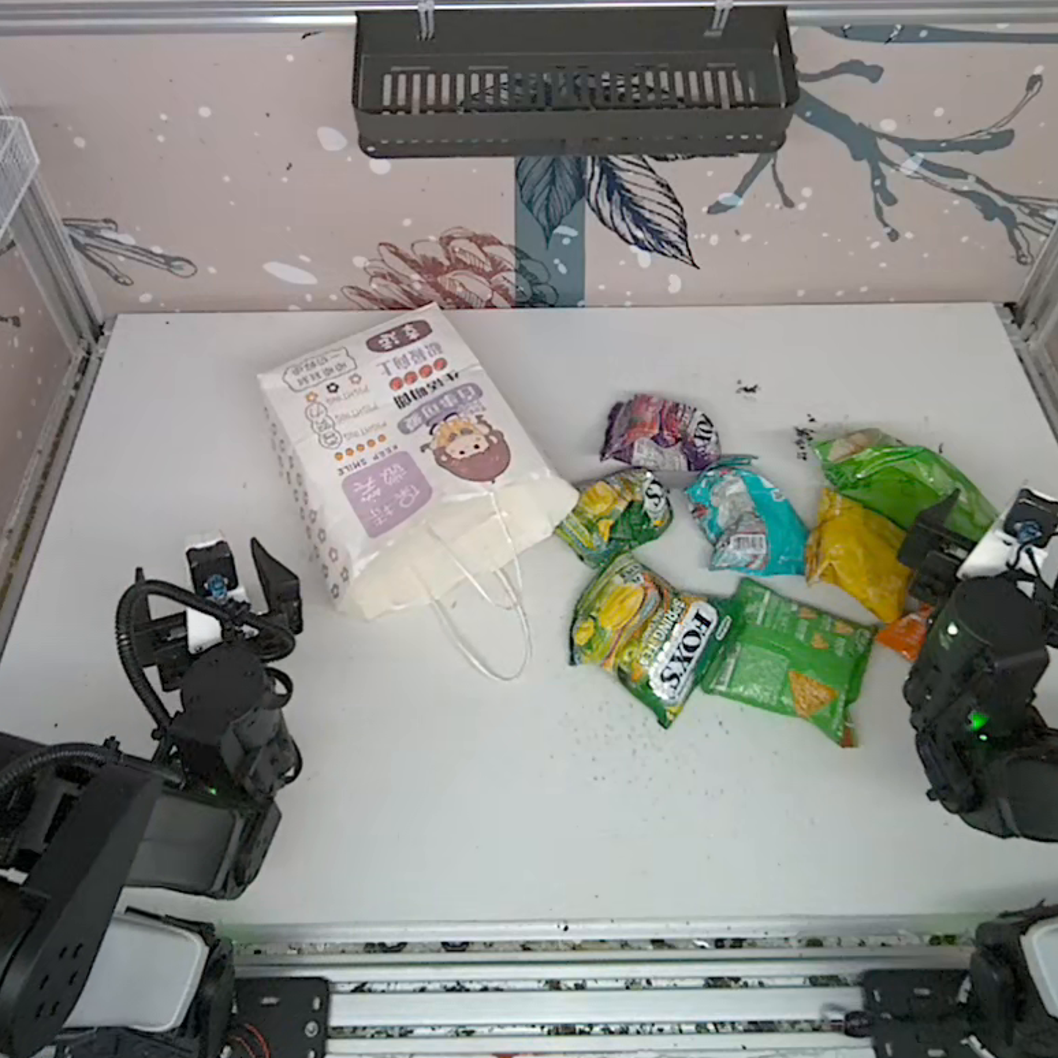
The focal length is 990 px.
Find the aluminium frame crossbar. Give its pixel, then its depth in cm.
(711, 7), 91.6 cm
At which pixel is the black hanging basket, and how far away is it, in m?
(418, 88), 0.950 m
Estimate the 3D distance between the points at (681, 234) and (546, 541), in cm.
43.0
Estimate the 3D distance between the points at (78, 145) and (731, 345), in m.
0.778
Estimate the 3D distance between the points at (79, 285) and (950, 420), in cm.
104.5
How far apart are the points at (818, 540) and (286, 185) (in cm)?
69.0
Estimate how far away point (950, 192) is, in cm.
114.2
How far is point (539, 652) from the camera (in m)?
0.948
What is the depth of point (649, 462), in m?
1.052
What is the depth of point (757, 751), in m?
0.886
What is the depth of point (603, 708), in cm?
90.9
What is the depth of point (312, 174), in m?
1.118
